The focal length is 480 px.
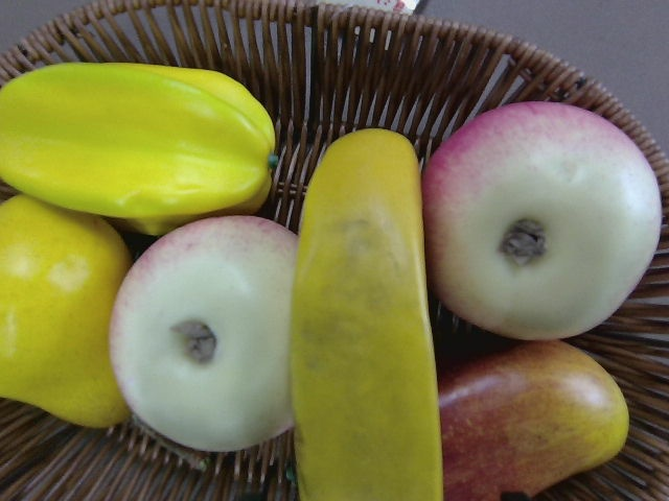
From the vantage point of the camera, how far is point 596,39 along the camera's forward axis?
0.228m

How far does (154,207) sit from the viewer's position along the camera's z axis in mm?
161

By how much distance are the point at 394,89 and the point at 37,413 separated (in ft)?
0.672

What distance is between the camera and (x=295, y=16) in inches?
7.38

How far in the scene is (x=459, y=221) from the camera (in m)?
0.146

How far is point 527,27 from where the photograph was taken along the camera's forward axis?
23.0cm

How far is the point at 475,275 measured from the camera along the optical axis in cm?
14.8

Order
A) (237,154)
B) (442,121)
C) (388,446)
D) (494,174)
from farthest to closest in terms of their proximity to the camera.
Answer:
(442,121) → (237,154) → (494,174) → (388,446)

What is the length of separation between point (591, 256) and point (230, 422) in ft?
0.384

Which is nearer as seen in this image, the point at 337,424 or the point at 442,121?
the point at 337,424

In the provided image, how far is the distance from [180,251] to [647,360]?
17.8 centimetres

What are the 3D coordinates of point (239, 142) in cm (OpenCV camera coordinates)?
(-3.3, -3.7, 16.8)

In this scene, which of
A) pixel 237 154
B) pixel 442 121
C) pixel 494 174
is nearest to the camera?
pixel 494 174

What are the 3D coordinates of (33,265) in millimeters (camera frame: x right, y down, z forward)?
(-96, 5, 153)

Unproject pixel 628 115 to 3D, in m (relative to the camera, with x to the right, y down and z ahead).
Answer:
(0.110, -0.050, 0.181)

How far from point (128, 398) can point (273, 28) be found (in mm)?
147

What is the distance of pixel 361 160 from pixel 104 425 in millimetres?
147

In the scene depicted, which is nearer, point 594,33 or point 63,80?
point 63,80

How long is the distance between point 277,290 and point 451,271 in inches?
2.13

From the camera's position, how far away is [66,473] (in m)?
0.198

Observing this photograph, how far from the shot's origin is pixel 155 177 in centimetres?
16.1

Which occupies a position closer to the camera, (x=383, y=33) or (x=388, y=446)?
(x=388, y=446)

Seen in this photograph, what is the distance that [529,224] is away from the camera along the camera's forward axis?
0.464 ft
